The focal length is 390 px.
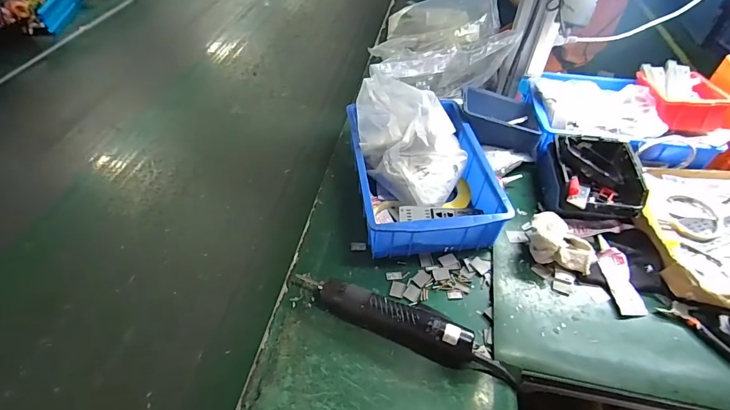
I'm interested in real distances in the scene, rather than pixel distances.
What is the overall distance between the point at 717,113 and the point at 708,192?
125 millimetres

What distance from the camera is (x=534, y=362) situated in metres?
0.471

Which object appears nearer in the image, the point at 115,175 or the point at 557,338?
the point at 557,338

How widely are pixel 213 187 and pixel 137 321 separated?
252 millimetres

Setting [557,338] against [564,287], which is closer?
[557,338]

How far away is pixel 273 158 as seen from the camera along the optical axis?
0.726 meters

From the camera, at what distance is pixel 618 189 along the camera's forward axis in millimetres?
613

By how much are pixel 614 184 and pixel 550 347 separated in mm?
286

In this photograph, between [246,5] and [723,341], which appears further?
[246,5]

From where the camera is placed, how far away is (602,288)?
532 millimetres

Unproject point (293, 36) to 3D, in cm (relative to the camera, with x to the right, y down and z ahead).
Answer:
(-19.4, -45.8, 105.9)

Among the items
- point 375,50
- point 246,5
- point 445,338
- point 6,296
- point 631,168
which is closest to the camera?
point 445,338

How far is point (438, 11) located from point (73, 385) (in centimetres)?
102.7

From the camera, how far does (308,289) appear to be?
529mm

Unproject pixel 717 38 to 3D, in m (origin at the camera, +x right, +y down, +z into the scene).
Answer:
(1.773, -0.837, 1.958)

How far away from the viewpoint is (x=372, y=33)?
1.061 metres

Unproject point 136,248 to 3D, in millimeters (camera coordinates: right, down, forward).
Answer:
(-349, 66, 594)

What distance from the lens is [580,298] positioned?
52.8cm

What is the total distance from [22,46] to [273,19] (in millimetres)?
654

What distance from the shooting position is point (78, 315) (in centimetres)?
51.7

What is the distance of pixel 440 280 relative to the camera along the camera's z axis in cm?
54.5

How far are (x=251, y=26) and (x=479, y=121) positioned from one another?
76.5cm

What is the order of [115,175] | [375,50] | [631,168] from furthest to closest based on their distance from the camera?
[375,50], [115,175], [631,168]
